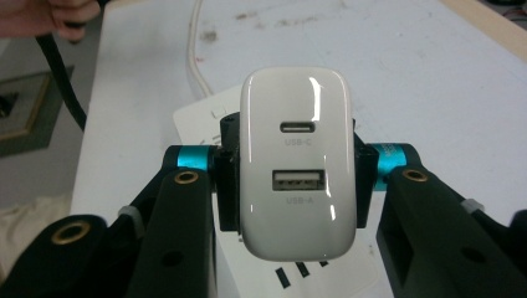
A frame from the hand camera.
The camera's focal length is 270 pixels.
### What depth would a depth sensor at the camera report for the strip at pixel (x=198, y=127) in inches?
10 inches.

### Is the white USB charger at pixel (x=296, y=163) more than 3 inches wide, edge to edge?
No.

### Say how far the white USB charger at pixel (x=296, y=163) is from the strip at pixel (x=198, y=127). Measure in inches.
7 inches.

